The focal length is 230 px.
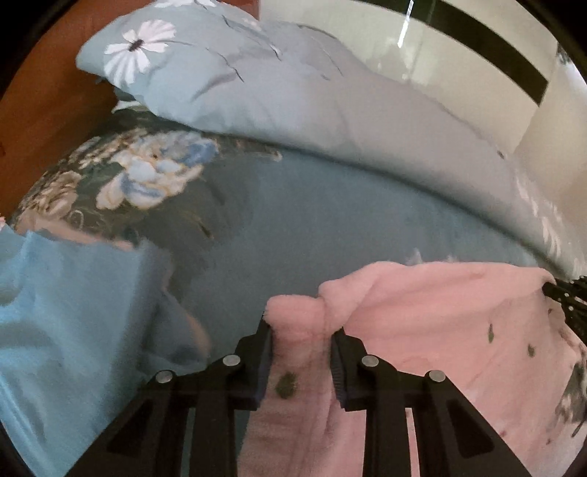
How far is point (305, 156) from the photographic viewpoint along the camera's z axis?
0.292m

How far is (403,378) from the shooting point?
0.220ft

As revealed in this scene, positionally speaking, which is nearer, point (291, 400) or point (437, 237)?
point (291, 400)

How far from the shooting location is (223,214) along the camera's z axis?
213 mm

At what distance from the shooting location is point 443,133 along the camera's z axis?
0.339 meters

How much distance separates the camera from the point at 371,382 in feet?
0.219

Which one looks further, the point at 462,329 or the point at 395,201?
the point at 395,201

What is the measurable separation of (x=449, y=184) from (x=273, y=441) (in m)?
0.374

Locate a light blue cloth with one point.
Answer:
[73,312]

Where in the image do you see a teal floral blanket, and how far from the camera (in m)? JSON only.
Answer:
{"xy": [312, 220], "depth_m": 0.224}

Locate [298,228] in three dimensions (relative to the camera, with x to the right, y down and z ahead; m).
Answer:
(0.002, -0.027, 0.215)

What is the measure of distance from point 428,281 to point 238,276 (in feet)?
0.483

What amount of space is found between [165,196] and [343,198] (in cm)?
20.7

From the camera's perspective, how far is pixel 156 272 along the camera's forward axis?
8.7 cm

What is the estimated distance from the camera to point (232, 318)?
0.512 ft

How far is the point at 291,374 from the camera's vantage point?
0.105m

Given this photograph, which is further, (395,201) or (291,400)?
(395,201)

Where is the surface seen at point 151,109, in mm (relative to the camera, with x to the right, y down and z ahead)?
(-247, -251, 261)

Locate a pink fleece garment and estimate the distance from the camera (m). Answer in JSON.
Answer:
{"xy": [440, 330], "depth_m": 0.134}

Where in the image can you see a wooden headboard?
(44, 92)

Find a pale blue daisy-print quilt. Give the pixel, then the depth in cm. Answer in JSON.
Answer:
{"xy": [294, 92], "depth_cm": 30.1}

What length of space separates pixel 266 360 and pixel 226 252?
0.396ft
